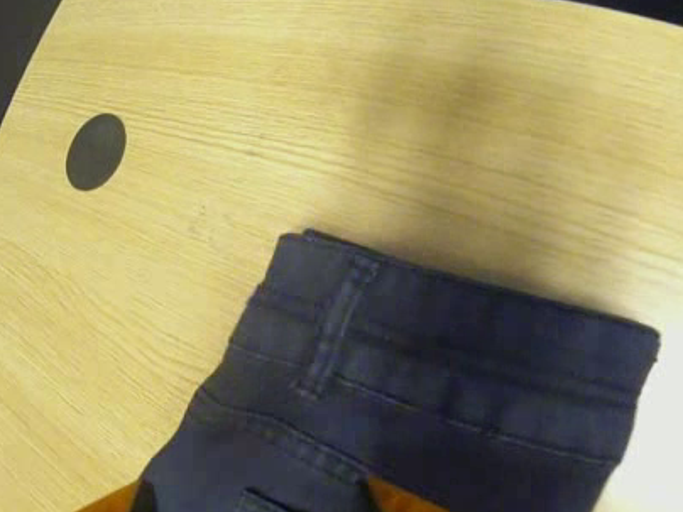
Next, the distance between the spot at pixel <288, 310> and the spot at pixel <163, 308>. (in inches) Just the number.
2.9
Depth comparison between the spot at pixel <163, 308> and the spot at pixel <14, 218>: which is farther?
spot at pixel <14, 218>
Estimate how far from the lens the spot at pixel <540, 310> is. (in inches) Just the number.
6.7
Estimate the camera's range to the spot at pixel <288, 310>. (in inches) Just the number.
8.2
what depth is the spot at pixel <513, 276> at
(in inches) Just the number.
7.4
What is the direct line distance between the spot at pixel <141, 112> and the spot at pixel <14, 218>? (in inches) Just the number.
5.0
From the camera's viewpoint, is the spot at pixel <322, 76> closer in than the spot at pixel <141, 112>? True or false?
True.
